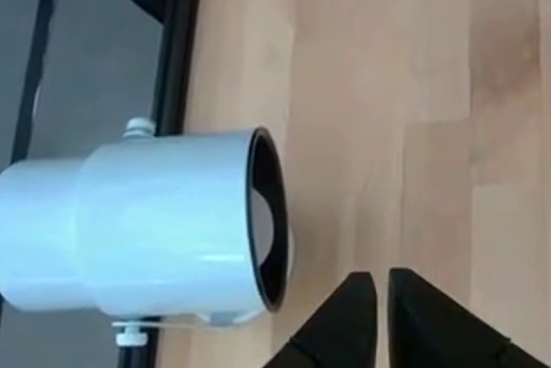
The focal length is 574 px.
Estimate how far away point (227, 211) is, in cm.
28.5
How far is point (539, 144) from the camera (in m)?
0.373
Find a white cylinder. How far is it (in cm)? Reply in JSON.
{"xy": [144, 221], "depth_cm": 29.0}
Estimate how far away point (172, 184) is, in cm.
29.3
